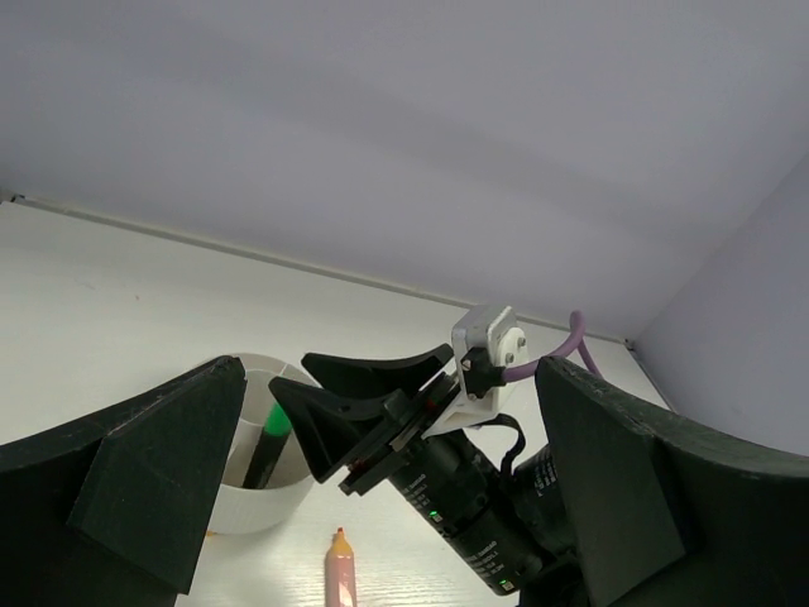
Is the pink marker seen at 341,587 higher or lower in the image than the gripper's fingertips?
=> The pink marker seen at 341,587 is lower in the image.
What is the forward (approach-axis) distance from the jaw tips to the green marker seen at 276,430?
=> Around 4in forward.
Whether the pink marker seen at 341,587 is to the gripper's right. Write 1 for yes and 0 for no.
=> 0
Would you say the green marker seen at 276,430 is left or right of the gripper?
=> Left!
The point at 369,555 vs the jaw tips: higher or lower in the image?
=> The point at 369,555 is lower in the image.
